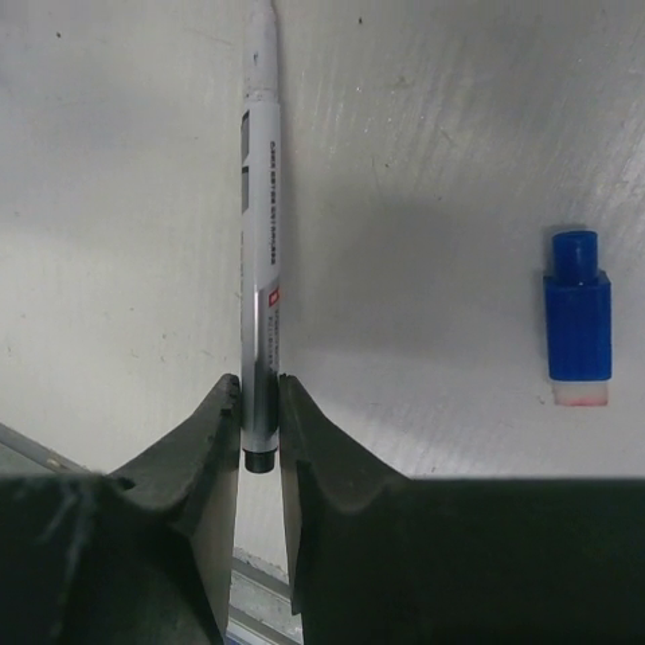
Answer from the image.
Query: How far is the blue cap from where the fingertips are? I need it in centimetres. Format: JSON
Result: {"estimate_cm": 8.2}
